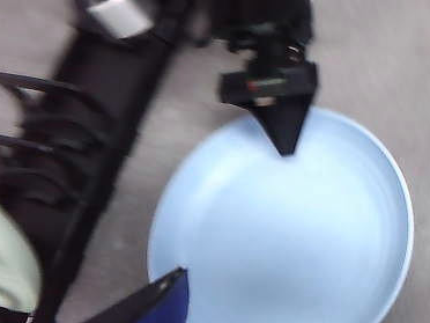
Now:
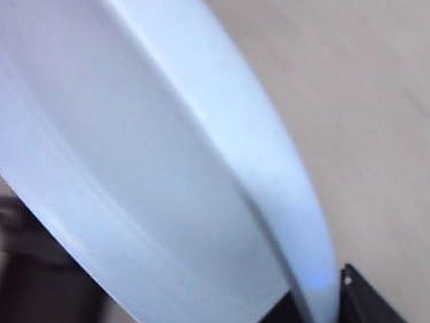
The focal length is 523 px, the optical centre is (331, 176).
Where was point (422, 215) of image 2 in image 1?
out of view
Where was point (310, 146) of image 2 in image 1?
out of view
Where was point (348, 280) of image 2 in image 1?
on the gripper
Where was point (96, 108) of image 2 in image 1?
out of view
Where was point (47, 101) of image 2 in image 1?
out of view
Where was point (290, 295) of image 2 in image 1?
on the gripper
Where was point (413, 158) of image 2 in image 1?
out of view
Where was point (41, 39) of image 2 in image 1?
out of view
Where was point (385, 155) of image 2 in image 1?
out of view
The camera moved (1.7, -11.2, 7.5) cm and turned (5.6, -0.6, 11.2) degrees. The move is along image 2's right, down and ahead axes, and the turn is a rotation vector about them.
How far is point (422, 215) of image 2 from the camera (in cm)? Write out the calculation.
Same point in image 1: out of view, so can't triangulate
Depth by eye ~ 35.2 cm
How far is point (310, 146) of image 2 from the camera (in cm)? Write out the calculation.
Same point in image 1: out of view, so can't triangulate
Depth by eye ~ 40.4 cm
